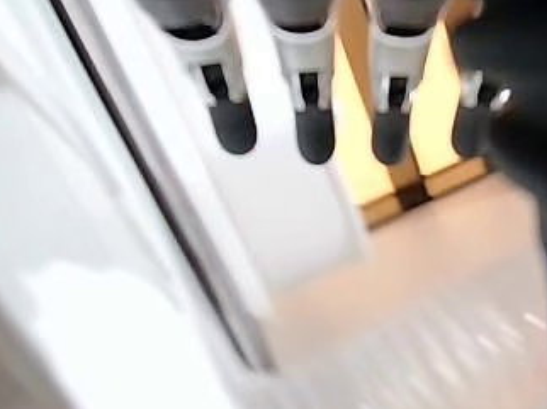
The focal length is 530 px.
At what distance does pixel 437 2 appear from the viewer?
134 mm

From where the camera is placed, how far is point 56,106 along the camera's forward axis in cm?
29.6

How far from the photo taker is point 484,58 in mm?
62

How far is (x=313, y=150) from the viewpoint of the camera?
20.6 cm

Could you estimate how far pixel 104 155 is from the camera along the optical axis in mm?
302

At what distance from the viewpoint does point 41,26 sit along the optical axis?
0.981 ft

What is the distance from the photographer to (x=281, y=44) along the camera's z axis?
171 millimetres

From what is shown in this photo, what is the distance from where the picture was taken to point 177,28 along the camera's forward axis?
14.5 centimetres
